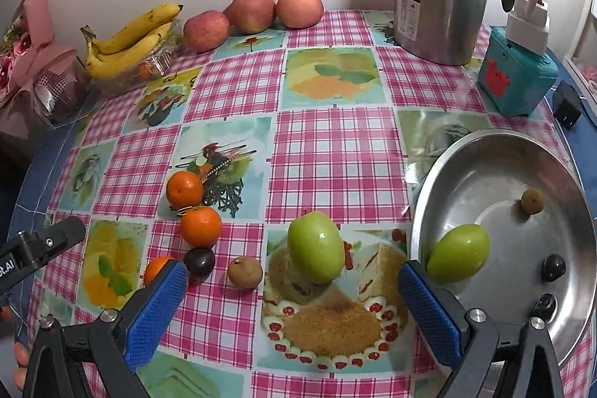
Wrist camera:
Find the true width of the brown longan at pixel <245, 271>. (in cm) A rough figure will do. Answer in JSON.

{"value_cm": 3}

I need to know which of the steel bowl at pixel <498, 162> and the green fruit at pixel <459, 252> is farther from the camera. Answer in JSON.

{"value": "steel bowl"}

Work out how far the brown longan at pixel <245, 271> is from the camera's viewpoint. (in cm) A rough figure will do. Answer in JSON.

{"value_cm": 17}

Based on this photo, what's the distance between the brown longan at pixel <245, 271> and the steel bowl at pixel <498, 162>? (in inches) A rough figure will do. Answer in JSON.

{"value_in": 10}

